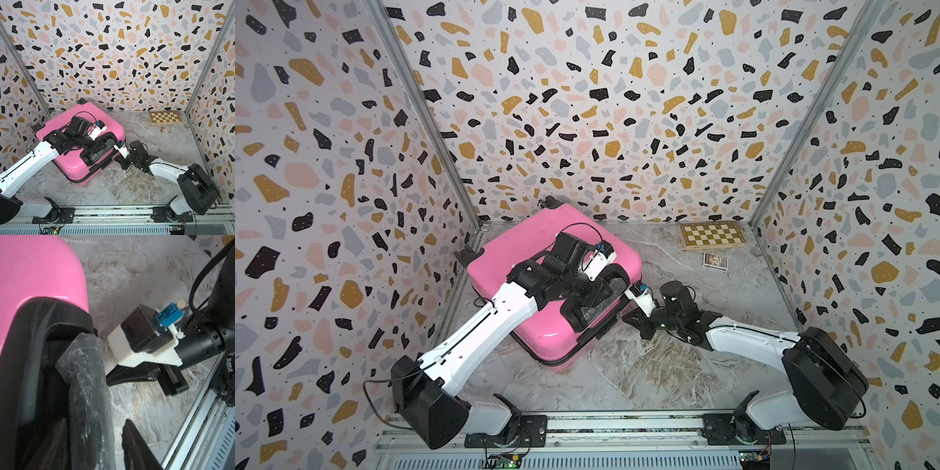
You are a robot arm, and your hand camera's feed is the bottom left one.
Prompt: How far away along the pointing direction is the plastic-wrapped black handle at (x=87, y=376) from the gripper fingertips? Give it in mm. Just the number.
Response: 15

